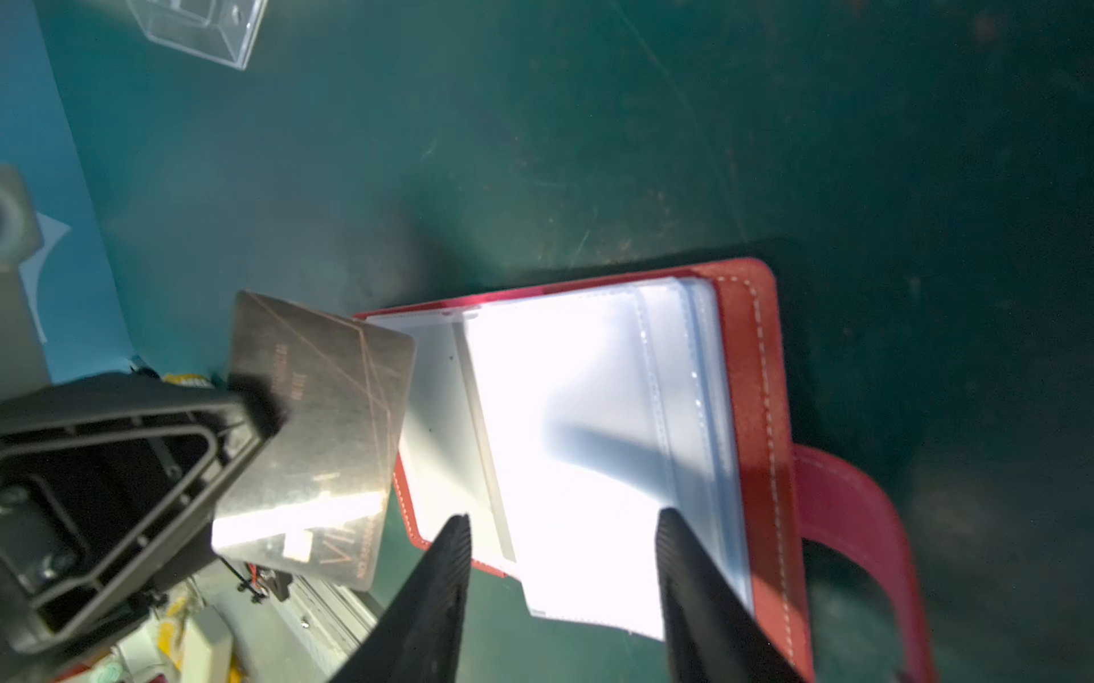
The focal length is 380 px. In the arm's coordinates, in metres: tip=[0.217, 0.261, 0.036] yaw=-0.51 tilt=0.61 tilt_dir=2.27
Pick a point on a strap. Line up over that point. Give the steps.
Strap: pixel (845, 508)
Going straight down, the gripper lands at: (598, 505)
Gap right in the picture ≈ 0.054 m
Gap up in the picture ≈ 0.019 m
Picture right, in the arm's axes = (cos(yaw), sin(yaw)) = (cos(-0.51), sin(-0.51)) = (0.873, -0.488)
Picture up, in the arm's axes = (-sin(yaw), cos(yaw)) = (0.488, 0.873)
Move = gap right · picture right + gap up · picture up = 0.054 · (0.873, -0.488) + 0.019 · (0.488, 0.873) = (0.056, -0.010) m
Target = tip + move = (0.217, 0.261) + (0.056, -0.010) = (0.273, 0.251) m
Length of the move = √(0.056² + (-0.010)²) = 0.057 m
Lined up before moving (within 0.02 m)? 0.057 ≥ 0.02, so no
